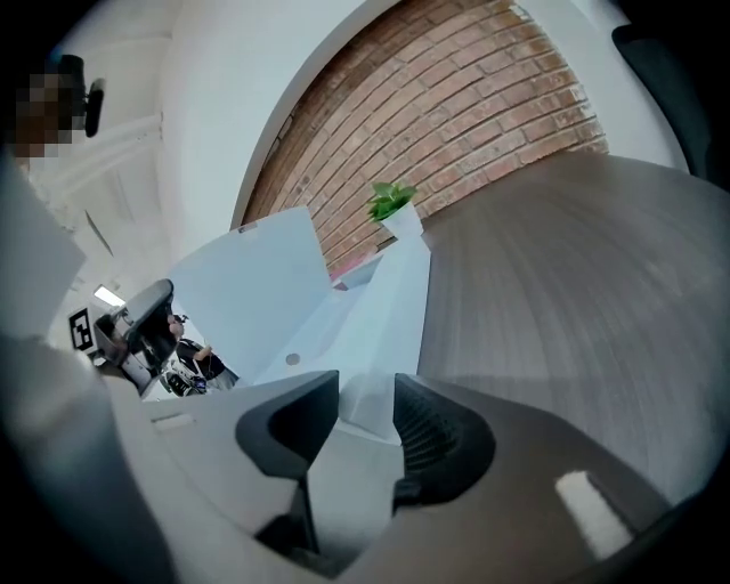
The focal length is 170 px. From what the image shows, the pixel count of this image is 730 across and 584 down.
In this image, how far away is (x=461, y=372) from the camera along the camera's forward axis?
12.0cm

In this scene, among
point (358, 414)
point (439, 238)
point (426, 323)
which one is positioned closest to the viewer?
point (358, 414)

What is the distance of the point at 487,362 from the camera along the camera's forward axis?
111 millimetres

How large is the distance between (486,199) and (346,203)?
1.705 ft

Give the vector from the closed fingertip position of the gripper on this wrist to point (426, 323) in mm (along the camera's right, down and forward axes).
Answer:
(72, -14, 87)

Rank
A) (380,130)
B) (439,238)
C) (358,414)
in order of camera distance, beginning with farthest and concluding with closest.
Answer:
(380,130) > (439,238) > (358,414)

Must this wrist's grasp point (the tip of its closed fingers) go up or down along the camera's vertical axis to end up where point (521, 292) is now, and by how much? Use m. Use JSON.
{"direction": "up", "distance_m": 0.050}

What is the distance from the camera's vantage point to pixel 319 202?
28.05 inches

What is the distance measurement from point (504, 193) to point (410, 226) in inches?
10.00

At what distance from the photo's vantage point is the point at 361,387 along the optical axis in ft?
0.343

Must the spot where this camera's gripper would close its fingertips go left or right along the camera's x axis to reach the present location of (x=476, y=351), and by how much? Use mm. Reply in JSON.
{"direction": "right", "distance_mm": 94}

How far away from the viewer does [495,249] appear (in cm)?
20.2

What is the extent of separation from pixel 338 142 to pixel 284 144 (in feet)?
0.916

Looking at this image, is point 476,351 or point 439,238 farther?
point 439,238

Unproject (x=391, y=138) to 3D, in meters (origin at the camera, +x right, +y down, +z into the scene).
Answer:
(0.071, -0.495, 0.456)

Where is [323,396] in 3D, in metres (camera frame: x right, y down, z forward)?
(-0.024, 0.055, 0.079)

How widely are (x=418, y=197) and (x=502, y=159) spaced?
0.991 feet

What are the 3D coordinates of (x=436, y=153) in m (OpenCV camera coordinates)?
(0.206, -0.427, 0.438)

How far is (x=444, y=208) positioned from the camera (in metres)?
0.534

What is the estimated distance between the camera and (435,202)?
539mm

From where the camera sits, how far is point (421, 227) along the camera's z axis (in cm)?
47.1

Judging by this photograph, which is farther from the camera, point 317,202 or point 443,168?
point 317,202

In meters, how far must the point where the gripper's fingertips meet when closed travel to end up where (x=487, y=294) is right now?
0.148

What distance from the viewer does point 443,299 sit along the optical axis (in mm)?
206

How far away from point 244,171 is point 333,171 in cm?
41.9

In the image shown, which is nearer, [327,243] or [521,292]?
[521,292]

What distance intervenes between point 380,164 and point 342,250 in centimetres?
43.0
